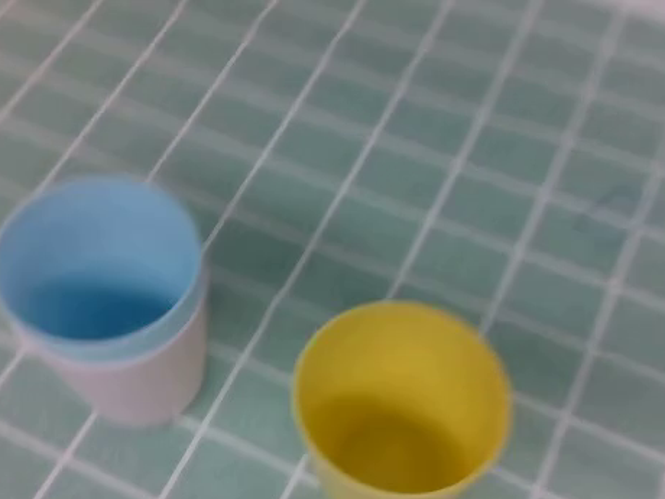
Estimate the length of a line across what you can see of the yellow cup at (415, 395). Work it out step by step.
Physical size ≈ 8.0 cm
Edge pixels: (314, 463), (488, 347)
Apparent size = √((488 - 314)² + (463 - 347)²) = 209 px
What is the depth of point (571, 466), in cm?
39.0
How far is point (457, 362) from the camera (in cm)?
33.8
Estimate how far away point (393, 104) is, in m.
0.495
